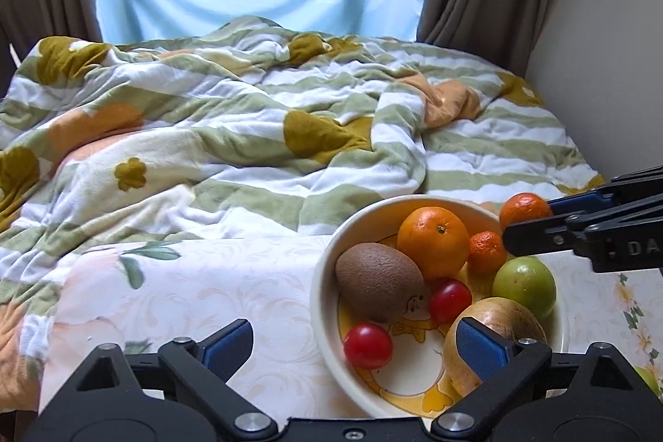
**Question:** If the robot turns its camera a little to the right, does the orange located at (x=432, y=235) move toward the middle of the view?
**Answer:** yes

**Question:** Which edge of the photo, left or right, is the orange located at (x=432, y=235) farther from?
**Answer:** left

